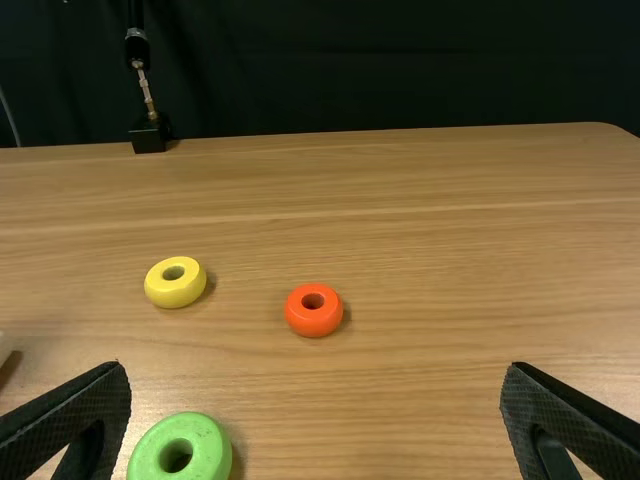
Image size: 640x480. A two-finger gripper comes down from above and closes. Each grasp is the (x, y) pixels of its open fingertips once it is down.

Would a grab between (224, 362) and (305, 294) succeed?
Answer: No

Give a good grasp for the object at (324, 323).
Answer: [[271, 319], [357, 315]]

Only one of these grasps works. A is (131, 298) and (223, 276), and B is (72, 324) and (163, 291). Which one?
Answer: A

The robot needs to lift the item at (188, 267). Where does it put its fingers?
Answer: [[135, 303], [219, 275]]

